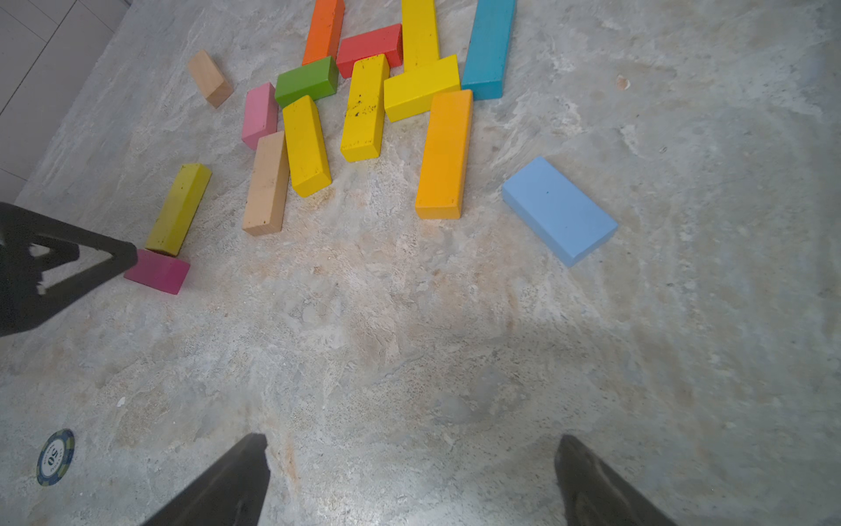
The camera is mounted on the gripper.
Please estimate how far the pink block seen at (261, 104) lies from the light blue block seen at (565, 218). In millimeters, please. 301mm
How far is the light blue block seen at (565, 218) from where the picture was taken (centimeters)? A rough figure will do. 17cm
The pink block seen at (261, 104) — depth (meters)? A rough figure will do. 0.30m
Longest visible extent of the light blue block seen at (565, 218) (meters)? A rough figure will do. 0.06m
